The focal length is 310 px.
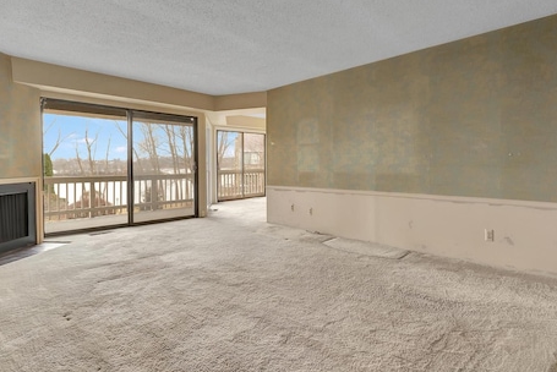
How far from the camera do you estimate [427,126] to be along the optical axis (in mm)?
3662

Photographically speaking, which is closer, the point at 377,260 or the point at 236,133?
the point at 377,260

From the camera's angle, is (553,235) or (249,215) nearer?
(553,235)

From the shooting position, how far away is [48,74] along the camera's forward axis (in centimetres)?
429

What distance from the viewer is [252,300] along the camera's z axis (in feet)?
8.43

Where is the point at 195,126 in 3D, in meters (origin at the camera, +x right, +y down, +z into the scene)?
(-1.72, -1.27, 6.47)

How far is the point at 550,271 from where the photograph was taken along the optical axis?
2.90 meters

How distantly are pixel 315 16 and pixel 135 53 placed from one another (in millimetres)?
2369

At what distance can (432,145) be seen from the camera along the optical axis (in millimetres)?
3640

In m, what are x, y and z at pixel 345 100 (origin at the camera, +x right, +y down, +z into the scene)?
(1.04, -1.31, 4.55)

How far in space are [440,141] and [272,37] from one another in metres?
2.31

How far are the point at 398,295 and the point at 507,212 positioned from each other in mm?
1616

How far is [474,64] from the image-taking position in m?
3.23

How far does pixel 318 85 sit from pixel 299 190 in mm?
1819

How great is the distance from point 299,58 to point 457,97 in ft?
6.56

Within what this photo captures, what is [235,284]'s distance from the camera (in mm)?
2914

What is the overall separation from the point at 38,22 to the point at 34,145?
215 centimetres

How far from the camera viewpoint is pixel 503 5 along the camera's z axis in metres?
2.54

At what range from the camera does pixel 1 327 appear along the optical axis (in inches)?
88.4

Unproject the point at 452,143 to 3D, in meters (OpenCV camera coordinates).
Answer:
(2.05, -0.50, 3.47)

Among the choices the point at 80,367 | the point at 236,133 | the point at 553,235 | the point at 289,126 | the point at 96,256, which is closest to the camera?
the point at 80,367

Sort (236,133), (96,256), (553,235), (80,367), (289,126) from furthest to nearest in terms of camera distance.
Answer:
(236,133) > (289,126) > (96,256) > (553,235) > (80,367)

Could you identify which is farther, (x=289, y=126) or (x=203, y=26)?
(x=289, y=126)
